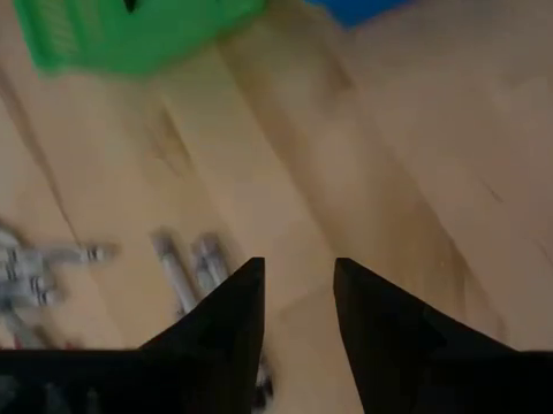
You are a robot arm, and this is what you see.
**Which is more close to camera, the silver-grey crayons at (179, 273) or the surface at (462, 229)?**
the surface at (462, 229)

**For the surface at (222, 46) and the surface at (135, 373), how much farther from the camera is the first? (in inches)**
6 inches

**Range to the surface at (183, 266)? (in inches)**
8 inches

**Farther one, the surface at (51, 166) or the surface at (375, 317)?**
the surface at (51, 166)

**For the log: distance between the silver-grey crayons at (179, 273) and the surface at (51, 166)? (in inches)**
4 inches

